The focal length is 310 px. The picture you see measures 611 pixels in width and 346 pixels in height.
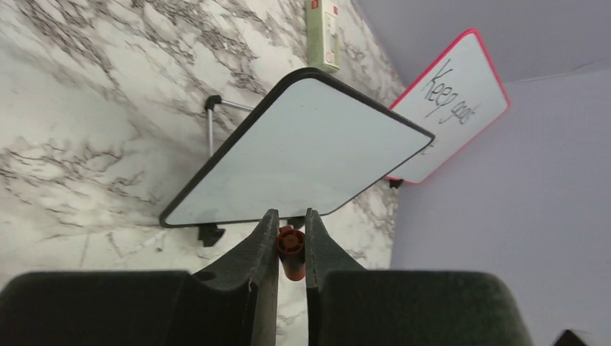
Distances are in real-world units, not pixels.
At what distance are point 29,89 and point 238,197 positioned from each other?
0.184 meters

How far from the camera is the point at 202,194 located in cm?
27.5

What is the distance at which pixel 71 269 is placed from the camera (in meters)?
0.256

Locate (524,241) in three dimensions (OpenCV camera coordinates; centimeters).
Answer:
(49.1, 14.6, 70.3)

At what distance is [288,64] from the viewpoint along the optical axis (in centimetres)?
48.2

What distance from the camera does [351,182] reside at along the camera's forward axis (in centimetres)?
42.3

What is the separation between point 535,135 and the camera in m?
0.755

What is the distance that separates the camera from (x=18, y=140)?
9.02 inches

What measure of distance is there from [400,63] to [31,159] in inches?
31.99

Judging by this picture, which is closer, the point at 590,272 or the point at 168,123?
the point at 168,123

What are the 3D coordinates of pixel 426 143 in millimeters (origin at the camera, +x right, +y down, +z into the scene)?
(158, -45, 418)

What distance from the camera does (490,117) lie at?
0.740 meters

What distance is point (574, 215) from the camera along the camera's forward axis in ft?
2.185

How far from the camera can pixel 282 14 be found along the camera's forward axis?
47.0 centimetres

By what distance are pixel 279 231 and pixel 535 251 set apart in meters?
0.773

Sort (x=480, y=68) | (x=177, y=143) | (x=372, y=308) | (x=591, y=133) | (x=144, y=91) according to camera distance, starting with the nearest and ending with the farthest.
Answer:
(x=372, y=308), (x=144, y=91), (x=177, y=143), (x=480, y=68), (x=591, y=133)

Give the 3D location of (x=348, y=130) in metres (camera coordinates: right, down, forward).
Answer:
(0.037, -0.043, 0.290)

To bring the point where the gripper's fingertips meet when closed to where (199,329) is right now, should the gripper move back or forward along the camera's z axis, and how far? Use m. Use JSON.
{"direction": "back", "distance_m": 0.103}

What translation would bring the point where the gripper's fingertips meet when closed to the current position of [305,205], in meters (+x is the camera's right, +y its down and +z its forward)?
(0.003, 0.021, 0.278)

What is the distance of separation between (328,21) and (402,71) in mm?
422

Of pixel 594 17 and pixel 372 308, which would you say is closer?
pixel 372 308

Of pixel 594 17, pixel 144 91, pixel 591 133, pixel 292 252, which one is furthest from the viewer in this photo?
pixel 591 133

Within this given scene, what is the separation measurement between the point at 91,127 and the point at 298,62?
0.325 meters

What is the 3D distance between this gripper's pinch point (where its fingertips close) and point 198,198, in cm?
15.7

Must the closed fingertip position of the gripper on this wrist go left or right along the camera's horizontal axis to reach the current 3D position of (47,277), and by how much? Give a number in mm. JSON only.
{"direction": "left", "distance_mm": 23}

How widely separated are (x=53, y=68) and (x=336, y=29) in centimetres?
41.0

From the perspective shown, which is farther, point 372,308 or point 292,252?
point 292,252
